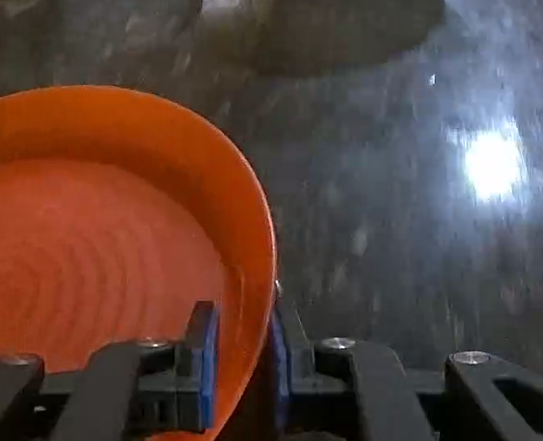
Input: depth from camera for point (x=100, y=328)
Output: Maybe 16.8 centimeters.
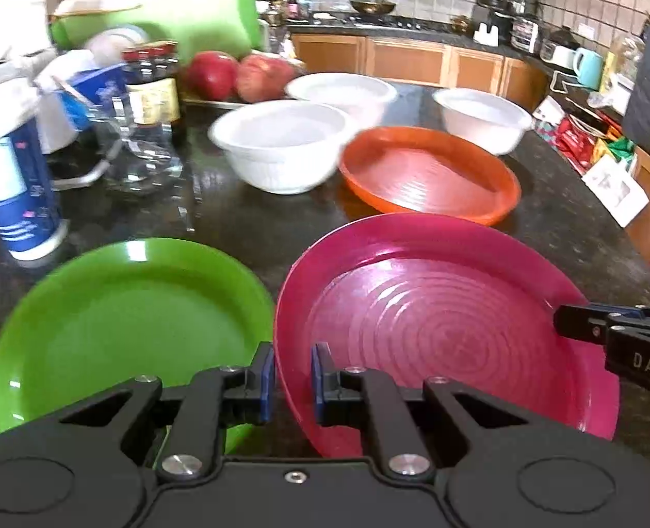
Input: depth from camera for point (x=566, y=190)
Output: Maybe 41.6 centimeters.
